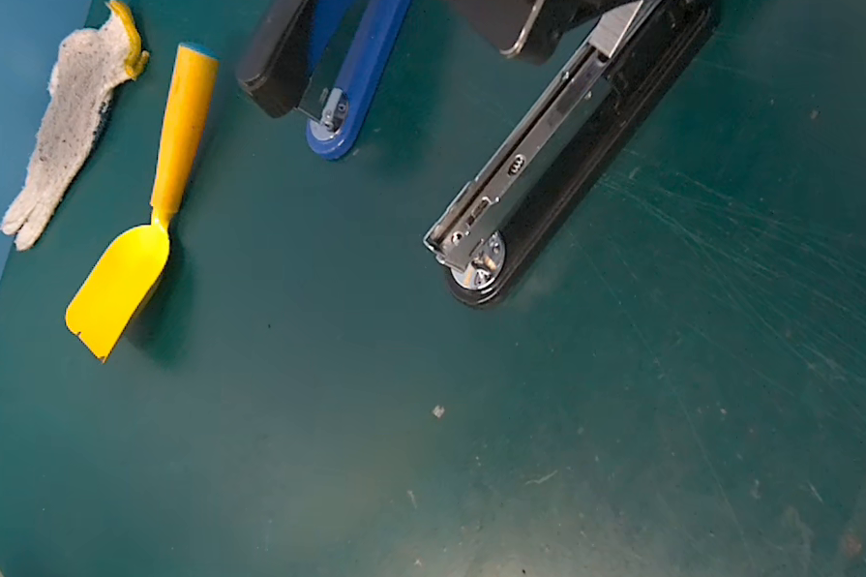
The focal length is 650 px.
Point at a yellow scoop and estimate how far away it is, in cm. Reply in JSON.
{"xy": [123, 278], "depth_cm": 43.4}
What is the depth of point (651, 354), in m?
0.250
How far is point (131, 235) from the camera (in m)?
0.447
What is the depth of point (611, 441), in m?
0.252
